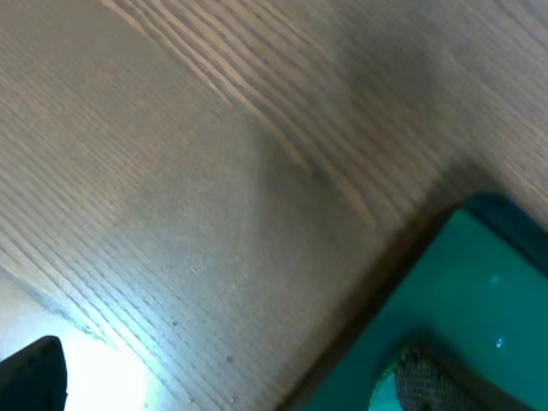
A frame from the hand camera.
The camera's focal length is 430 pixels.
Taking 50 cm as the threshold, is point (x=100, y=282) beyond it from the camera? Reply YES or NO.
NO
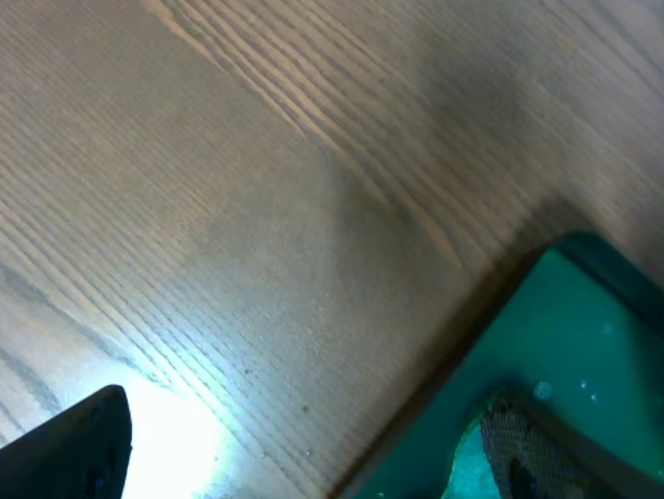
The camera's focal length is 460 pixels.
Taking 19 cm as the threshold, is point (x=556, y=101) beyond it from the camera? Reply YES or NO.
YES
